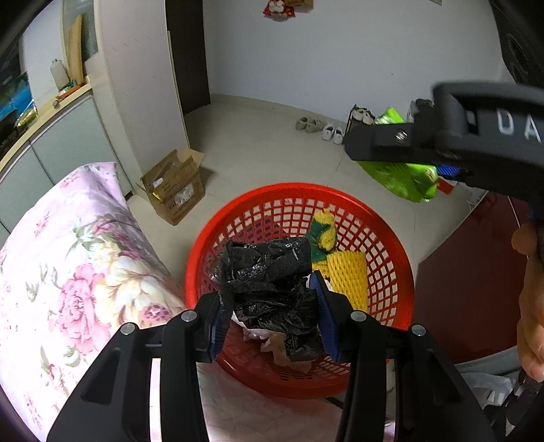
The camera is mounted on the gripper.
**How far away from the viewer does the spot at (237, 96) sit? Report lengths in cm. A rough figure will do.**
Approximately 186 cm

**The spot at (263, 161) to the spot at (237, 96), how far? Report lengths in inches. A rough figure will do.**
Approximately 44 in

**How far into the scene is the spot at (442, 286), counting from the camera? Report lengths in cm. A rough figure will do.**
Approximately 56 cm

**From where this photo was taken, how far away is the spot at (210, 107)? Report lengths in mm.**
Approximately 1869 mm

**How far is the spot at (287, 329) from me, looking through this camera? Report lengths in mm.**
Approximately 95 mm

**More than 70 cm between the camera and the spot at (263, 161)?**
Yes

